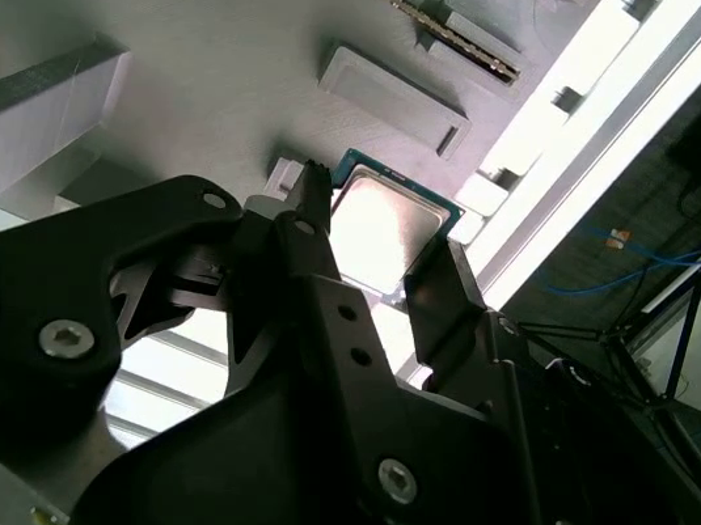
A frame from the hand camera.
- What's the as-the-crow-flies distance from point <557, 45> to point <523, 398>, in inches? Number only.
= 6.1
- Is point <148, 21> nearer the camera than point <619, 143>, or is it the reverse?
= point <148, 21>
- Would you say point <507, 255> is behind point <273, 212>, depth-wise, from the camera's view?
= Yep.
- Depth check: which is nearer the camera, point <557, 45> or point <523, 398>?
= point <523, 398>
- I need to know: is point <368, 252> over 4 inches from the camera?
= Yep.
